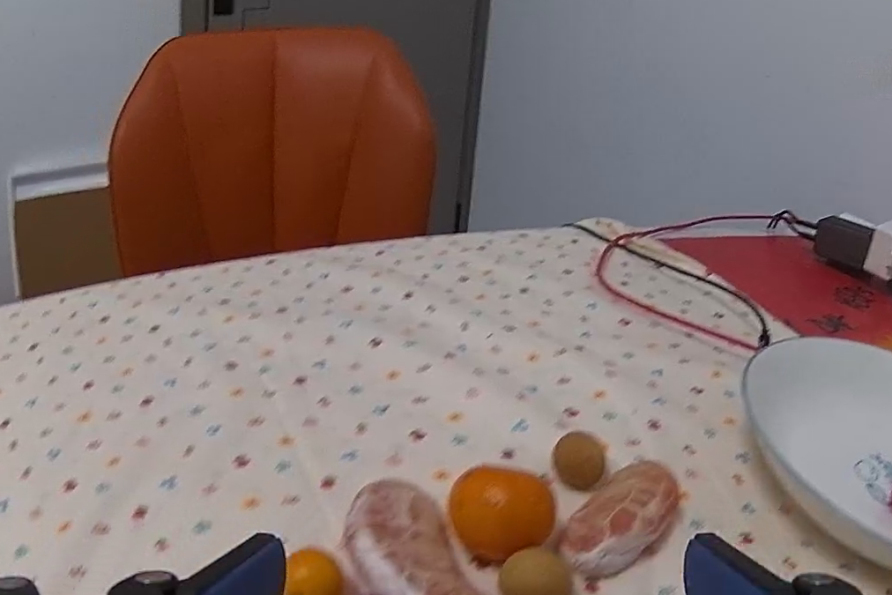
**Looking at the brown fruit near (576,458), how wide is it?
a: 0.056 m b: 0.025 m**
b

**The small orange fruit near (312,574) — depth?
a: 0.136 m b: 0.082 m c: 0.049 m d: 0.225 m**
d

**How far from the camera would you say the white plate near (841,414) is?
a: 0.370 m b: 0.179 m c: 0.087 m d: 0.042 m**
a

